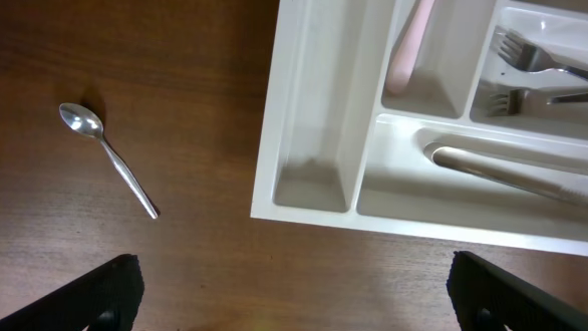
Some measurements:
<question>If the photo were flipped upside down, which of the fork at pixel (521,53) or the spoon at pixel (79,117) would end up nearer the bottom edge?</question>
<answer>The fork</answer>
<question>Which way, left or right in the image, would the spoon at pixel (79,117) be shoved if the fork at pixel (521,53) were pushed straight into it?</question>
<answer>Left</answer>
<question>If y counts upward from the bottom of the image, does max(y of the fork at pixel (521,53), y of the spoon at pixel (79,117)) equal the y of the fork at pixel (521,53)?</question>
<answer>Yes</answer>
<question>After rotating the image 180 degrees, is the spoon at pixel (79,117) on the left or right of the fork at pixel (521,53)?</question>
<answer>Right</answer>
